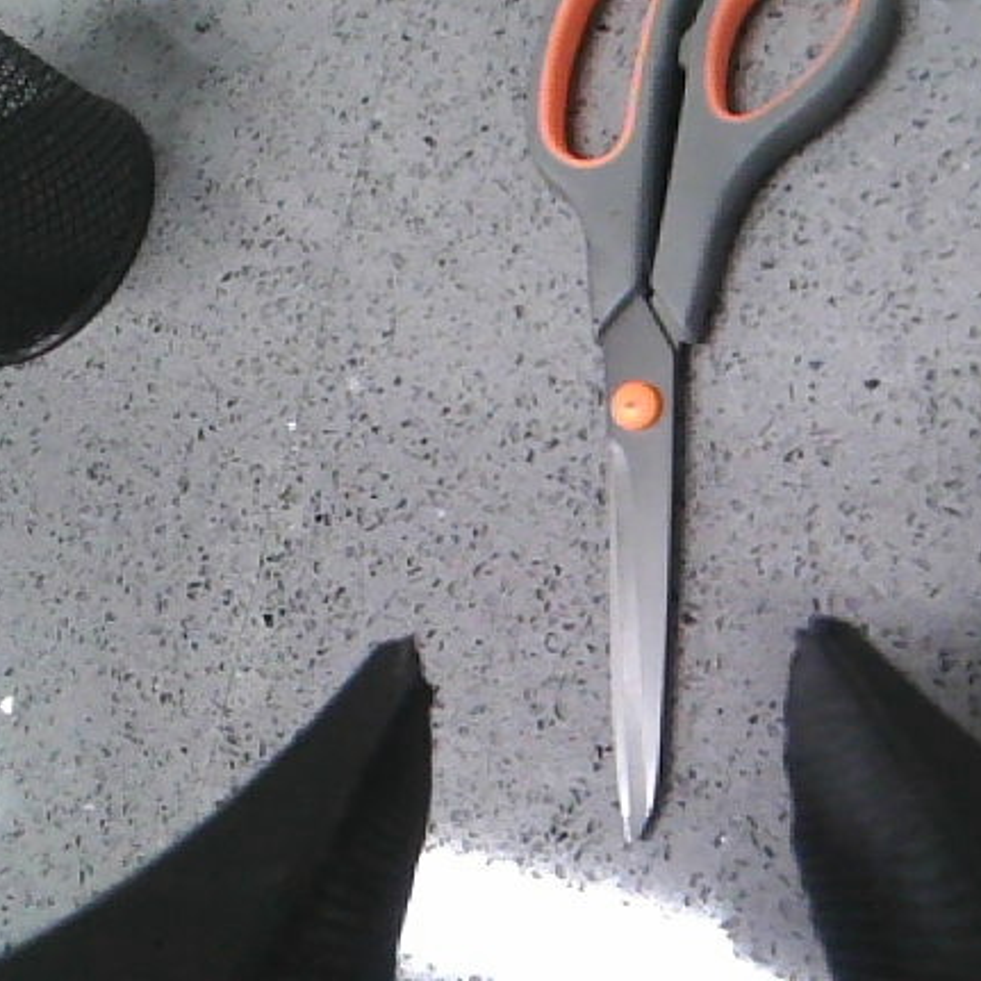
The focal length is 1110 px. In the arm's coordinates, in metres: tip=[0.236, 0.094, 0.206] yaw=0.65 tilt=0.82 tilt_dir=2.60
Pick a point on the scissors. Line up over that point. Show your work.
Scissors: at (658, 201)
Where the gripper would land: (819, 771)
Error right in the picture ≈ -0.020 m
Error up in the picture ≈ 0.116 m
Picture right, in the arm's axes = (cos(yaw), sin(yaw)) = (cos(0.65), sin(0.65)) = (0.796, 0.605)
Picture up, in the arm's axes = (-sin(yaw), cos(yaw)) = (-0.605, 0.796)
Move = error right × picture right + error up × picture up = -0.020 × (0.796, 0.605) + 0.116 × (-0.605, 0.796) = (-0.086, 0.080) m
New position = tip + move = (0.236, 0.094) + (-0.086, 0.080) = (0.150, 0.174) m
Distance to move = √((-0.086)² + 0.080²) = 0.117 m
Already lined up (within 0.02 m)? 0.117 ≥ 0.02, so no
